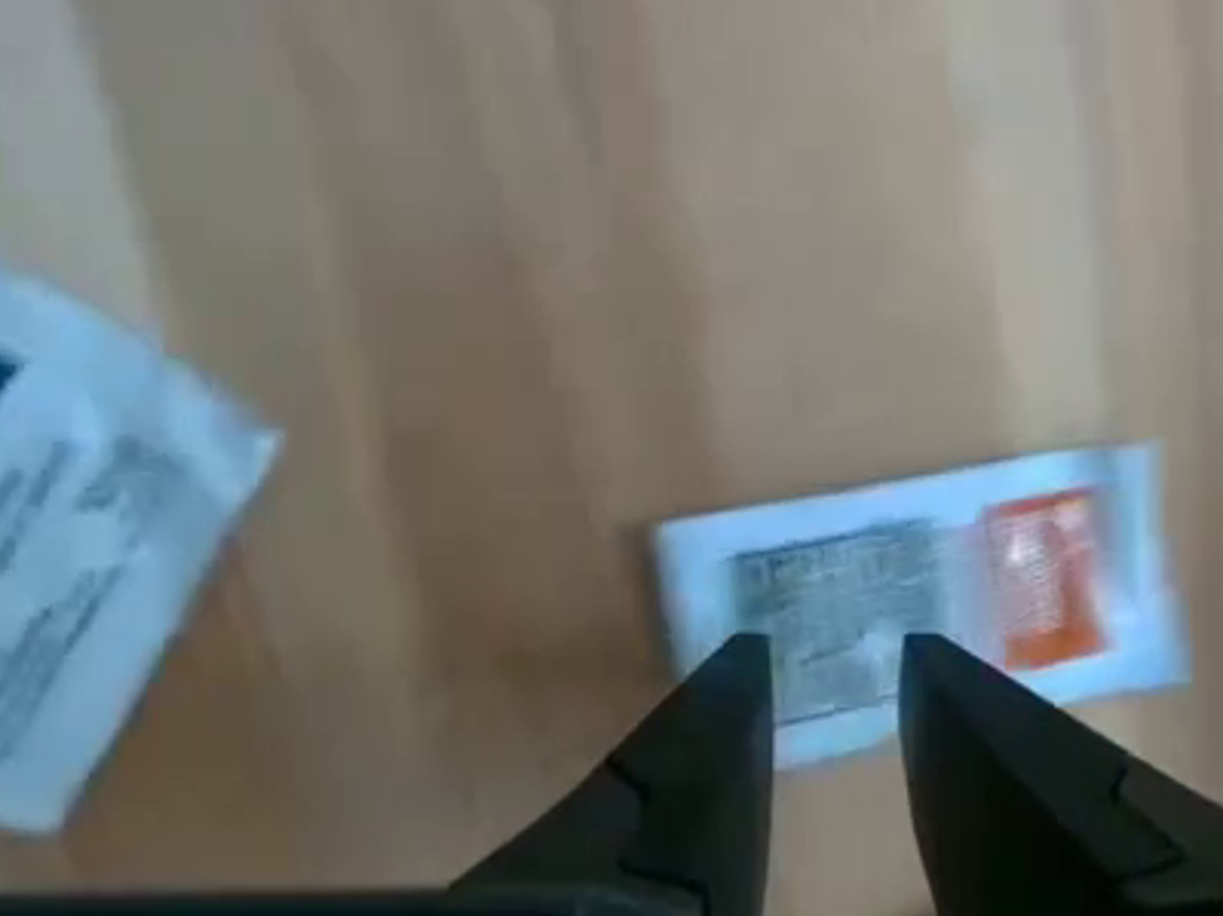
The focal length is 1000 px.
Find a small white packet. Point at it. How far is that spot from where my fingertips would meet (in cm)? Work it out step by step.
Where the fingertips would meet: at (854, 671), depth ≈ 10.9 cm
Small white packet: at (997, 556), depth ≈ 12.2 cm
Ahead = object depth - fingertip depth = 12.2 - 10.9 = 1.3 cm
Right of the fingertips ≈ 1.9 cm
Down from the fingertips ≈ -1.2 cm
Distance = √(ahead² + right² + down²) = √(1.3² + 1.9² + (-1.2)²) = 2.6 cm
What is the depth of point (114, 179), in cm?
9.6
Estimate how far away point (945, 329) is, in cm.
11.7
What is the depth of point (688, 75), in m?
0.107
